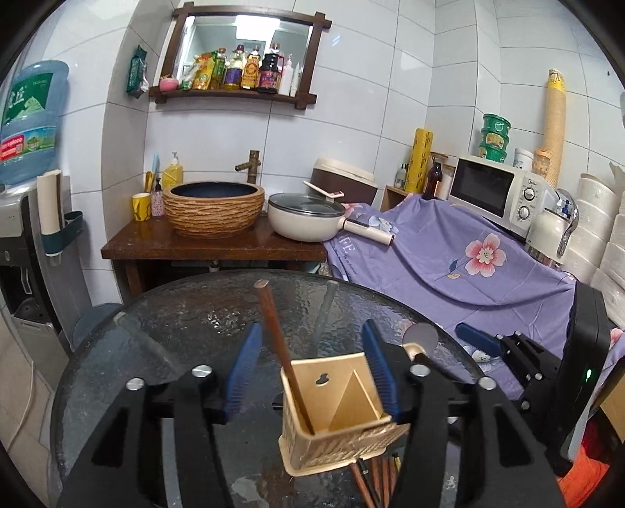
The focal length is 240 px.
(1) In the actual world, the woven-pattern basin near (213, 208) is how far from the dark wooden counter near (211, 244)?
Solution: around 116 millimeters
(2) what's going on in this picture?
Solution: a gripper is over a round dark glass table with a cream plastic holder and chopsticks on it, in a white-tiled kitchen area with a basin, a pan and a microwave behind.
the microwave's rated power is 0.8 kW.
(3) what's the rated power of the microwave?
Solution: 0.8 kW
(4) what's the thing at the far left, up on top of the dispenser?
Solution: a big blue water bottle
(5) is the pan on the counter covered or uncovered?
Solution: it's covered with a lid.
